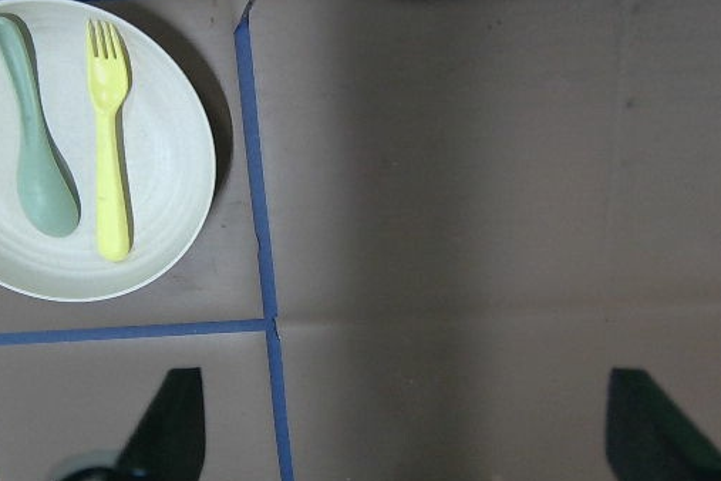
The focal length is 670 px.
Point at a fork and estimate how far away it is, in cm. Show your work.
Location: (107, 57)
Edge pixels: (107, 21), (109, 259)
Size in pixels = √((109 - 107)² + (259 - 21)²) = 238 px
Actual size ≈ 15.9 cm
Distance from the camera = focal length × actual size / size in pixels = 670 × 15.9 / 238 = 44.8 cm
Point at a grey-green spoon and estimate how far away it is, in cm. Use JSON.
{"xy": [46, 192], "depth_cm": 44.8}
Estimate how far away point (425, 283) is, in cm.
47.5
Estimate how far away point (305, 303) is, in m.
0.481
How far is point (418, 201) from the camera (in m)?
0.455
